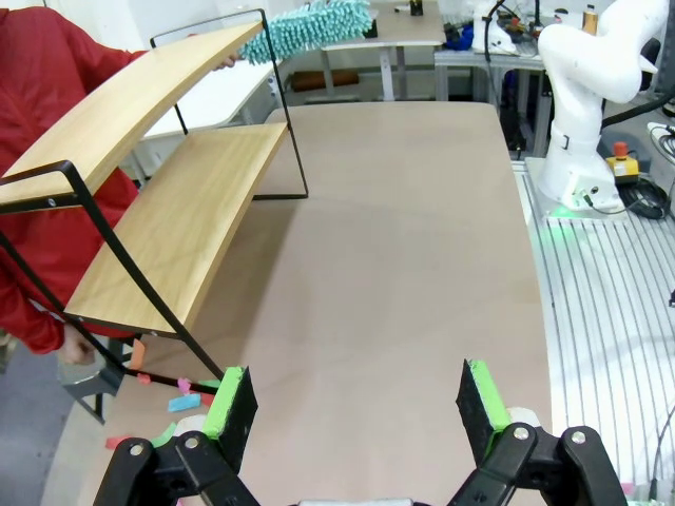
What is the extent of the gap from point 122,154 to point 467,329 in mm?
442

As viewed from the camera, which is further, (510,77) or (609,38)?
(510,77)

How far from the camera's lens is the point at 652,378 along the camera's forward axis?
49.5 cm

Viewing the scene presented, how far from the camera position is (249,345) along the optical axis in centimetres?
51.5

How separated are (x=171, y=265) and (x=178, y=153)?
0.901ft

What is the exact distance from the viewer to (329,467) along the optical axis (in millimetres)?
389

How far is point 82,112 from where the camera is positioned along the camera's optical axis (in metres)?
0.335

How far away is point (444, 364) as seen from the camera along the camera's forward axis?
1.499 ft

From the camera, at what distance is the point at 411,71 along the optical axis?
3168 mm

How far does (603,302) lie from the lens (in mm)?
622

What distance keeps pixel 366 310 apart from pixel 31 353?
2.163m

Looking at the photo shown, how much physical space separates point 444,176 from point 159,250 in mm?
521

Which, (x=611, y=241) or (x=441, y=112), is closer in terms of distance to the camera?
(x=611, y=241)

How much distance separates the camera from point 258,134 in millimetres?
585

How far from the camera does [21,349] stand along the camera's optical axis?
5.383 feet

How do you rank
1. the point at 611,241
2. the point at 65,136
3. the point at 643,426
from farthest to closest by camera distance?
1. the point at 611,241
2. the point at 643,426
3. the point at 65,136

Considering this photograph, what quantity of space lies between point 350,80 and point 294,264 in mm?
2875

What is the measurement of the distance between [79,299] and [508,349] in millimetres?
547

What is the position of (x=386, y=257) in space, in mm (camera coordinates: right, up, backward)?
(67, 4, -588)

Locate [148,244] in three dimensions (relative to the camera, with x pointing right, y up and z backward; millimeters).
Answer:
(-247, 20, -442)

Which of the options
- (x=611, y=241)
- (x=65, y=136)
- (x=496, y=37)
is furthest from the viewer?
(x=496, y=37)

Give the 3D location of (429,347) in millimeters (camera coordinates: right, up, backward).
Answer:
(111, -112, -475)
